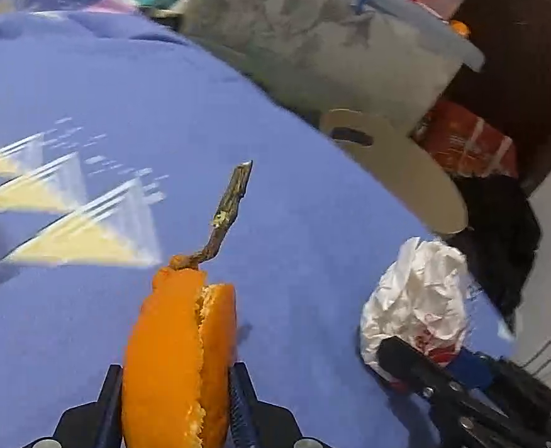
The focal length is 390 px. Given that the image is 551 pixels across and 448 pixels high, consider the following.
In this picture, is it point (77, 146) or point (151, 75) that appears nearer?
point (77, 146)

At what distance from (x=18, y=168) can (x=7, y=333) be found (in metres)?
0.11

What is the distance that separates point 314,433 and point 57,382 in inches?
4.58

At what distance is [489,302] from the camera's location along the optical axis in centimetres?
31.1

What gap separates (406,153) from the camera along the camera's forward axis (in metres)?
0.54

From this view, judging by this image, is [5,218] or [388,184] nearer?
[5,218]

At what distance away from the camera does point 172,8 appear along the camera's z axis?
602mm

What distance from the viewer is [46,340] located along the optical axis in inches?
5.31

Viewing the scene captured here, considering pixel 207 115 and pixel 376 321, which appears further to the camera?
pixel 207 115

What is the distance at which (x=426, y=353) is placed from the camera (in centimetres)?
18.0

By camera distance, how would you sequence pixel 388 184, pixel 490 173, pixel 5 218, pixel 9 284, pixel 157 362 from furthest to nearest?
1. pixel 490 173
2. pixel 388 184
3. pixel 5 218
4. pixel 9 284
5. pixel 157 362

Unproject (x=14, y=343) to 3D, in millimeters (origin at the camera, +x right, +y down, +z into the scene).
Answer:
(-106, 47, 127)

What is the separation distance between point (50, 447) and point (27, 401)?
0.249 ft

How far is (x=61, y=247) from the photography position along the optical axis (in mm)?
170

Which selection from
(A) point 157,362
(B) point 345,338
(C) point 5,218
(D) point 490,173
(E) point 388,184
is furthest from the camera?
(D) point 490,173

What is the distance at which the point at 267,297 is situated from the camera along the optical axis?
0.666 ft

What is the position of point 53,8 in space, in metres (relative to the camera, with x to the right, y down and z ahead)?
(-0.262, -0.300, 0.391)

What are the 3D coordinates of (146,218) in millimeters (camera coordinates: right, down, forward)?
(-71, -4, 207)

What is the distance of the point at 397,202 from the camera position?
0.33 metres

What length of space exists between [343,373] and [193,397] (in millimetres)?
123

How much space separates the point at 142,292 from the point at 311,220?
0.437 feet

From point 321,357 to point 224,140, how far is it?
180 mm

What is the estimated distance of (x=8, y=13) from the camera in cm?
33.3
